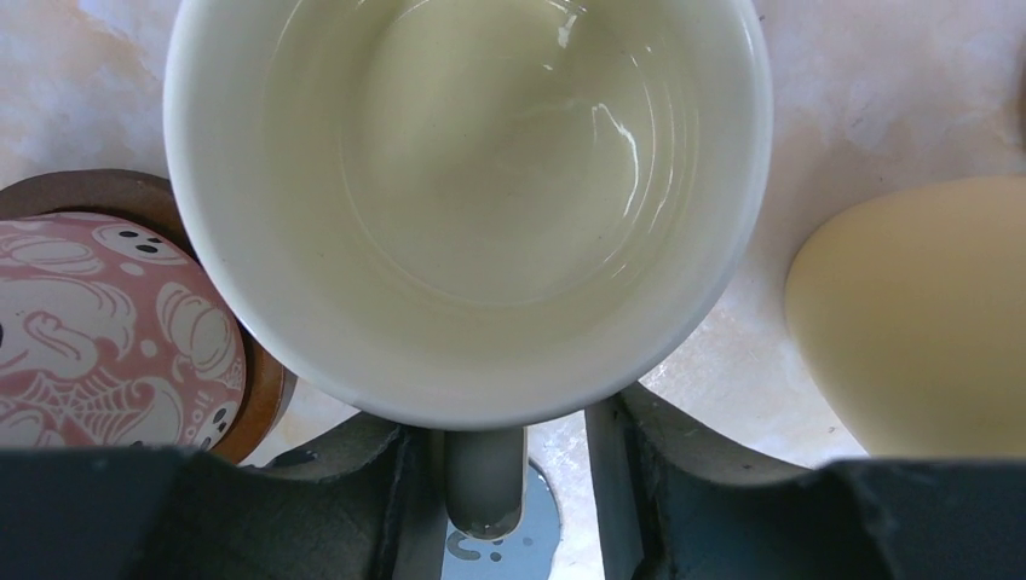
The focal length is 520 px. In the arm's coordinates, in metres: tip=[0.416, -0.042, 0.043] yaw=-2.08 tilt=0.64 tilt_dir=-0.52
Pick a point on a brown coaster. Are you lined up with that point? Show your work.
Brown coaster: at (115, 192)
Spot straight below the gripper: (521, 357)
Offset right in the image ≈ -0.121 m
Offset up in the image ≈ 0.046 m
Image right, in the arm's axes = (cos(yaw), sin(yaw)) = (cos(-2.08), sin(-2.08)) = (-0.487, -0.873)
Image up, in the arm's axes = (-sin(yaw), cos(yaw)) = (0.873, -0.487)
Move = offset right × image right + offset up × image up = -0.121 × (-0.487, -0.873) + 0.046 × (0.873, -0.487) = (0.099, 0.083) m
New position = tip + move = (0.416, -0.042) + (0.099, 0.083) = (0.515, 0.041) m
Distance to move = √(0.099² + 0.083²) = 0.129 m
Lined up (within 0.02 m)? 0.129 ≥ 0.02, so no
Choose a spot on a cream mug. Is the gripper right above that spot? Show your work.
Cream mug: at (454, 359)
Spot straight below the gripper: (521, 357)
Offset right in the image ≈ -0.013 m
Offset up in the image ≈ 0.019 m
Image right, in the arm's axes = (cos(yaw), sin(yaw)) = (cos(-2.08), sin(-2.08)) = (-0.487, -0.873)
Image up, in the arm's axes = (-sin(yaw), cos(yaw)) = (0.873, -0.487)
Move = offset right × image right + offset up × image up = -0.013 × (-0.487, -0.873) + 0.019 × (0.873, -0.487) = (0.023, 0.002) m
New position = tip + move = (0.416, -0.042) + (0.023, 0.002) = (0.439, -0.040) m
Distance to move = √(0.023² + 0.002²) = 0.023 m
Lined up (within 0.02 m)? 0.023 ≥ 0.02, so no
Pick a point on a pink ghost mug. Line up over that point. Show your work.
Pink ghost mug: at (122, 357)
Spot straight below the gripper: (521, 357)
Offset right in the image ≈ -0.089 m
Offset up in the image ≈ 0.012 m
Image right, in the arm's axes = (cos(yaw), sin(yaw)) = (cos(-2.08), sin(-2.08)) = (-0.487, -0.873)
Image up, in the arm's axes = (-sin(yaw), cos(yaw)) = (0.873, -0.487)
Move = offset right × image right + offset up × image up = -0.089 × (-0.487, -0.873) + 0.012 × (0.873, -0.487) = (0.054, 0.072) m
New position = tip + move = (0.416, -0.042) + (0.054, 0.072) = (0.470, 0.030) m
Distance to move = √(0.054² + 0.072²) = 0.090 m
Already lined up (within 0.02 m)? 0.090 ≥ 0.02, so no
